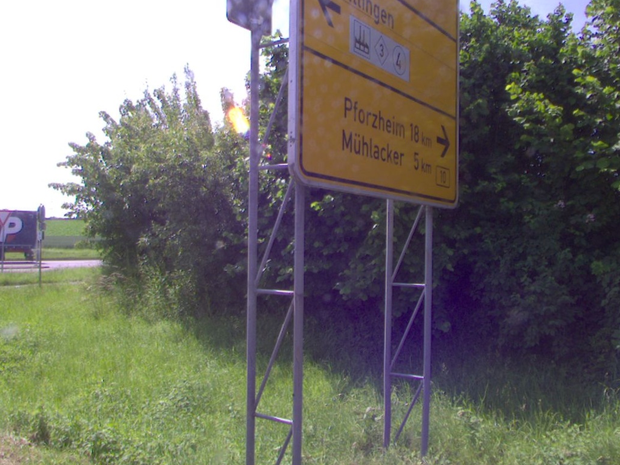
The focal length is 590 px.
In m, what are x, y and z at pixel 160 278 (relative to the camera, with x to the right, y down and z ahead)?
(-3.14, 0.92, 12.47)

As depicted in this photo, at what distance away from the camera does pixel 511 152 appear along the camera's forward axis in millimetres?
8272

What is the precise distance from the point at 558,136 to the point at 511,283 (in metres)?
1.75

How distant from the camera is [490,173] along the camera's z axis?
323 inches

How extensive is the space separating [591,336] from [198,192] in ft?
21.8

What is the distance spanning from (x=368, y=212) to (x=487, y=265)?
5.36ft

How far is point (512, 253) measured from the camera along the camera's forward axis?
7.43 meters

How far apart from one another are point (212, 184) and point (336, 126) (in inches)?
237

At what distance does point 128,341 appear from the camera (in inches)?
373

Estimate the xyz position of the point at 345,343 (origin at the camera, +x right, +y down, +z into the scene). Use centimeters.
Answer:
(51, 155, 860)

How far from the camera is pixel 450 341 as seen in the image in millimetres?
8044

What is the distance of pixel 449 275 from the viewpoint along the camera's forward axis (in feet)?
26.2

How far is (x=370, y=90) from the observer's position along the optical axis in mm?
4387

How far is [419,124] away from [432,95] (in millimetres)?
407

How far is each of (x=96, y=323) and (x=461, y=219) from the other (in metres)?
7.19

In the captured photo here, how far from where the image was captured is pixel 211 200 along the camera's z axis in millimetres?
11369

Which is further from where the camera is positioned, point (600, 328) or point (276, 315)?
point (276, 315)

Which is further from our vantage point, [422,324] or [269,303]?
[269,303]

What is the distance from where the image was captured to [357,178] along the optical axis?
167 inches

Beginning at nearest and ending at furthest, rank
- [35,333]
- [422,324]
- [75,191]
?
[422,324]
[35,333]
[75,191]

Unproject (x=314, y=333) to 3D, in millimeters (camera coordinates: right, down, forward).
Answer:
(68, 1518, 9296)

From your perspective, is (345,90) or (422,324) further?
(422,324)

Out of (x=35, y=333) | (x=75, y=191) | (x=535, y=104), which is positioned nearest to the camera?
(x=535, y=104)
